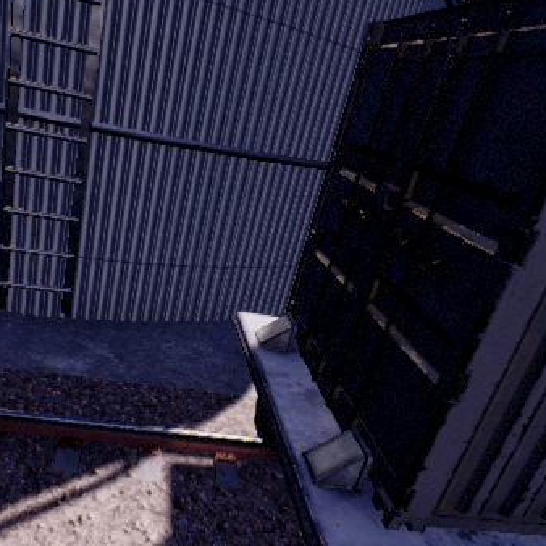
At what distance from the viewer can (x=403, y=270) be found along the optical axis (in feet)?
10.6

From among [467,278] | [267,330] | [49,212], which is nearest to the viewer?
[467,278]

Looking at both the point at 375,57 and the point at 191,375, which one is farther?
the point at 191,375

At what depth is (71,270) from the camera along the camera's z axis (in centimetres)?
693

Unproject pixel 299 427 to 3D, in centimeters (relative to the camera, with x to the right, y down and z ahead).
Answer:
(17, 106, 349)

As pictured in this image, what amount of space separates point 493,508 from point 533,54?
2.35 metres

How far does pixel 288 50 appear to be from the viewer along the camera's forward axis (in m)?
7.62

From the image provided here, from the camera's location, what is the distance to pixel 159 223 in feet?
24.7

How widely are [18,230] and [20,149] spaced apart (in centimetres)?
108

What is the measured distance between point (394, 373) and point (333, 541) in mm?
1012

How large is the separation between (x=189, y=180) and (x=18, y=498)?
4.87 m

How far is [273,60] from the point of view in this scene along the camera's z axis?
7.53 meters

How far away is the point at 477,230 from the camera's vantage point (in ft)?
8.91

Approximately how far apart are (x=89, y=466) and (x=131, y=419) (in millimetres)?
847

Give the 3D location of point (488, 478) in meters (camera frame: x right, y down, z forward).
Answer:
(1.15, 1.12, 2.86)

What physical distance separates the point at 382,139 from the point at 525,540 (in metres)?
2.68

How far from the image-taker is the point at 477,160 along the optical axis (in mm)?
2777

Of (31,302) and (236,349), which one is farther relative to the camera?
(236,349)

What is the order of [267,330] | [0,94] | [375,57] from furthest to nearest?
[0,94] > [267,330] > [375,57]

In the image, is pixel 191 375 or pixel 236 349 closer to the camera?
pixel 191 375

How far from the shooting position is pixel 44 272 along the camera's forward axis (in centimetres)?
709

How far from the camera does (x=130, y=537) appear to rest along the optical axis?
394 centimetres

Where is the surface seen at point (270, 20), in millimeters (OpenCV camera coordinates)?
(-86, -3366, 7289)
